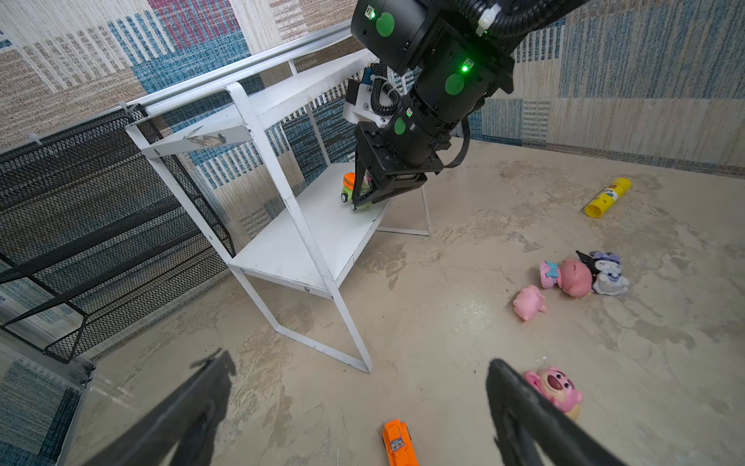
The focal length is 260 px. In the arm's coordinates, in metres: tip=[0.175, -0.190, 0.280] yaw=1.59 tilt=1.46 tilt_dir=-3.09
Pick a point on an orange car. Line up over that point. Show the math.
Orange car: pixel (397, 442)
Going straight down, the gripper lands: below the picture
Gap right in the picture: about -0.026 m
Gap up in the picture: about 0.065 m
Picture right, in the arm's axes = (cos(yaw), sin(yaw)) = (cos(1.59), sin(1.59)) = (-0.019, 1.000)
Picture up, in the arm's axes = (-sin(yaw), cos(yaw)) = (-1.000, -0.019)
Move = gap right * picture right + gap up * picture up = -0.026 * (-0.019, 1.000) + 0.065 * (-1.000, -0.019) = (-0.065, -0.027) m
Target = tip + move = (0.175, -0.190) + (-0.065, -0.027) = (0.110, -0.217) m
Length of the move = sqrt((-0.065)^2 + (-0.027)^2) = 0.070 m
Lined up already (within 0.02 m)? 0.070 >= 0.02, so no
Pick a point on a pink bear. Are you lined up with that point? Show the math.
Pink bear: pixel (554, 387)
Going straight down, the gripper lands: below the picture
Gap right in the picture: about 0.143 m
Gap up in the picture: about 0.084 m
Picture right, in the arm's axes = (cos(yaw), sin(yaw)) = (cos(1.59), sin(1.59)) = (-0.019, 1.000)
Picture up, in the arm's axes = (-sin(yaw), cos(yaw)) = (-1.000, -0.019)
Move = gap right * picture right + gap up * picture up = 0.143 * (-0.019, 1.000) + 0.084 * (-1.000, -0.019) = (-0.087, 0.141) m
Target = tip + move = (0.175, -0.190) + (-0.087, 0.141) = (0.088, -0.049) m
Length of the move = sqrt((-0.087)^2 + 0.141^2) = 0.166 m
Lined up (within 0.02 m)? 0.166 >= 0.02, so no
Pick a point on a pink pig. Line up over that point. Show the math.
Pink pig: pixel (529, 302)
Going straight down, the gripper lands: below the picture
Gap right in the picture: about 0.174 m
Gap up in the picture: about 0.186 m
Picture right, in the arm's axes = (cos(yaw), sin(yaw)) = (cos(1.59), sin(1.59)) = (-0.019, 1.000)
Picture up, in the arm's axes = (-sin(yaw), cos(yaw)) = (-1.000, -0.019)
Move = gap right * picture right + gap up * picture up = 0.174 * (-0.019, 1.000) + 0.186 * (-1.000, -0.019) = (-0.189, 0.170) m
Target = tip + move = (0.175, -0.190) + (-0.189, 0.170) = (-0.014, -0.020) m
Length of the move = sqrt((-0.189)^2 + 0.170^2) = 0.254 m
Lined up already (within 0.02 m)? 0.254 >= 0.02, so no
